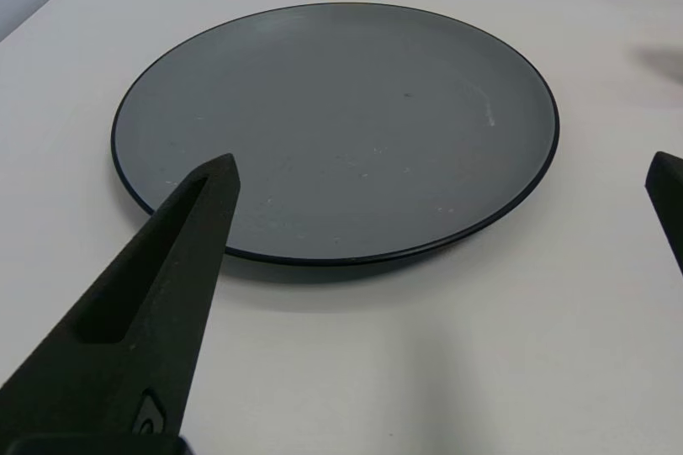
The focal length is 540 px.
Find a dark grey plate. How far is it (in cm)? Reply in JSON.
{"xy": [380, 113], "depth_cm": 29.9}
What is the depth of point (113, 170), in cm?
27.0
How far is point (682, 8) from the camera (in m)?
0.43
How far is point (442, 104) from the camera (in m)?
0.30
